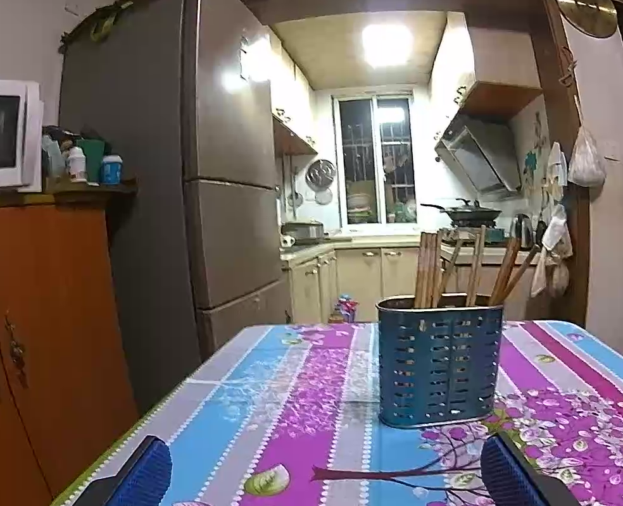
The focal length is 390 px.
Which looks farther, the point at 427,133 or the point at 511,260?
the point at 427,133

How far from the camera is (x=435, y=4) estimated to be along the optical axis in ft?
5.262

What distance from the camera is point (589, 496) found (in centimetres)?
23.1

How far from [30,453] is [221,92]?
1.083 m

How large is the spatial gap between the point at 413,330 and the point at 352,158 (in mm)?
3638

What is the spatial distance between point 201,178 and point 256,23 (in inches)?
30.23

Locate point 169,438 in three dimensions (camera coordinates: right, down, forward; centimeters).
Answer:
(-17.7, 21.9, 41.3)

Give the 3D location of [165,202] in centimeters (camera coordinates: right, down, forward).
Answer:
(-40.0, -14.9, 102.2)

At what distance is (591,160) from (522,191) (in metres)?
0.899

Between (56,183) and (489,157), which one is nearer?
(56,183)

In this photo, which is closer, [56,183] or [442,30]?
[56,183]

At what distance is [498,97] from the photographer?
189.3 centimetres

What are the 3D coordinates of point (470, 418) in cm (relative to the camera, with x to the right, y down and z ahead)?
(19.2, 19.2, 40.8)

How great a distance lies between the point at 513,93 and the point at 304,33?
58.25 inches

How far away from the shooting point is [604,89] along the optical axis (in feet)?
4.261

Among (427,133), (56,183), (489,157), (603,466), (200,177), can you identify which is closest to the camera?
(603,466)

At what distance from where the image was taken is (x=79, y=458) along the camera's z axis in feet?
2.397

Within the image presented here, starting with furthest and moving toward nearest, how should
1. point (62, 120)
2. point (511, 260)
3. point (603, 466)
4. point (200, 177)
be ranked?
point (62, 120) → point (200, 177) → point (511, 260) → point (603, 466)

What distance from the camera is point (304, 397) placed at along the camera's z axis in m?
0.511

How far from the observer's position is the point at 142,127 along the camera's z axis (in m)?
1.031

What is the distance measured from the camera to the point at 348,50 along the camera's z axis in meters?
2.795

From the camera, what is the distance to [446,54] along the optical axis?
2.321 meters

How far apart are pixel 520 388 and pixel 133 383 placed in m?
1.077
